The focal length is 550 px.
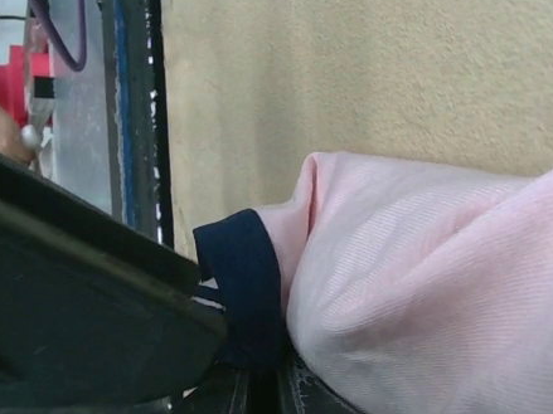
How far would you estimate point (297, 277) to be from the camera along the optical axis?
0.395 ft

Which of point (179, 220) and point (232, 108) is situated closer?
point (232, 108)

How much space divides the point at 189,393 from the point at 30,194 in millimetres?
70

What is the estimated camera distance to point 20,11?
2.34 m

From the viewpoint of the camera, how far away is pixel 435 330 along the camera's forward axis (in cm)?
9.0

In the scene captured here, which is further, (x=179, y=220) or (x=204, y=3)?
(x=179, y=220)

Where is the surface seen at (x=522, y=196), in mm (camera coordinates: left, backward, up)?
(-35, -78, 1)

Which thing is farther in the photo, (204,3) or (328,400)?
(204,3)

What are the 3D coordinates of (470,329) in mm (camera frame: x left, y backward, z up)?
(-30, -85, -19)

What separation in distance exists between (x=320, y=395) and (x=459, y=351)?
0.03 m

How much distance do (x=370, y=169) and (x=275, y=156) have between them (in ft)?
0.18

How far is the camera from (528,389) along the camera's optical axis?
0.08m

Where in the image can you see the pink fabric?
[549,290]

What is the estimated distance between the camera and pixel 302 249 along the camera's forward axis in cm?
12.7

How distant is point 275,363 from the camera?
0.12m

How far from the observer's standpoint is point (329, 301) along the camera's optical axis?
4.15 inches

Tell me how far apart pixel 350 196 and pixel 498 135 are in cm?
3.5

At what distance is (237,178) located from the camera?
0.635 ft
